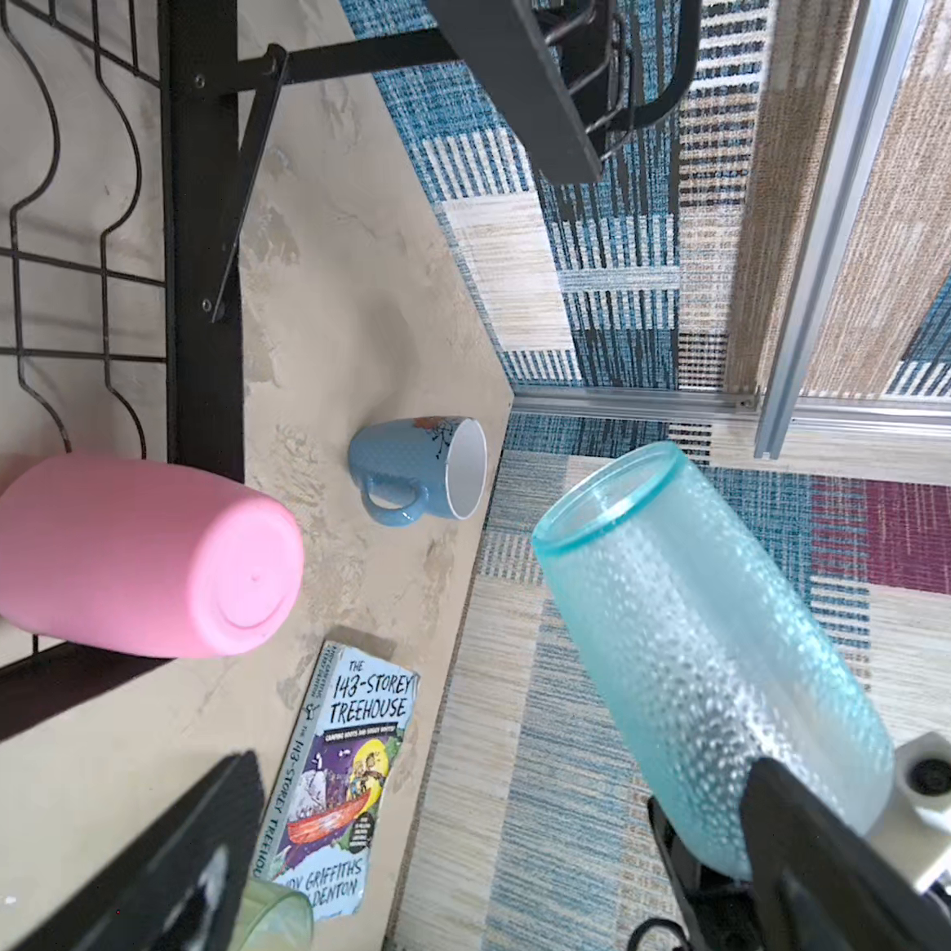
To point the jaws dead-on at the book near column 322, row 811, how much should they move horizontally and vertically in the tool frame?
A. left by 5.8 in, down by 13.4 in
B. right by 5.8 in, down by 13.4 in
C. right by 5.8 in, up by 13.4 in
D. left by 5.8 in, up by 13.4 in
A.
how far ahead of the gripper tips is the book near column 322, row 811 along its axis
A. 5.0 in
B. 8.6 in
B.
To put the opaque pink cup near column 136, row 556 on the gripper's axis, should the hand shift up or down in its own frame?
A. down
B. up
A.
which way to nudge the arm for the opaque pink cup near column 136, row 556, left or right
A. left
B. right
A.
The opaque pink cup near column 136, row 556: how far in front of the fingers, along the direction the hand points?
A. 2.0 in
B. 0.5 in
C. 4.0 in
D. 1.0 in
C.
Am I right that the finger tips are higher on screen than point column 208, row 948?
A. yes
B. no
A.
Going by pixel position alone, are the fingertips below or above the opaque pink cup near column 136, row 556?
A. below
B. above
A.
